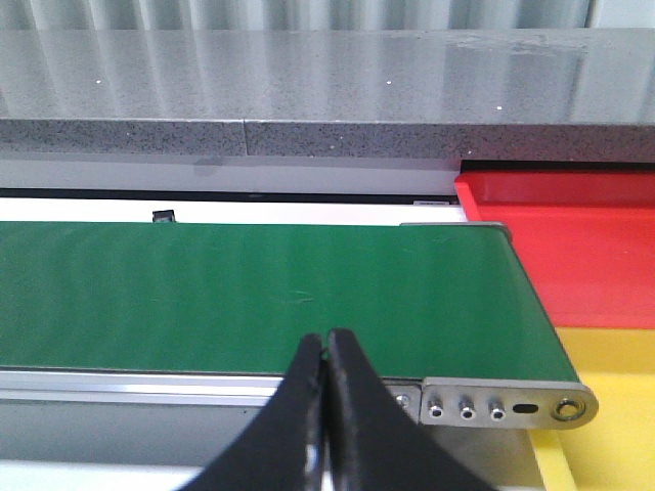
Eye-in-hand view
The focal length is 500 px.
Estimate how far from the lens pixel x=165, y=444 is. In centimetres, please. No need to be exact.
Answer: Estimated at 27 cm.
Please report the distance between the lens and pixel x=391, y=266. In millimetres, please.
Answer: About 325 mm from the camera.
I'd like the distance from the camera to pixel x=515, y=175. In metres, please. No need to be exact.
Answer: Approximately 0.52 m.
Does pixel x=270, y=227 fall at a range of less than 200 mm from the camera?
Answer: No.
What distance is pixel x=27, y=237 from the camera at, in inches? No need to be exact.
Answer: It's about 14 in away.
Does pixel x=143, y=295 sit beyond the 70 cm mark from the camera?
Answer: No.
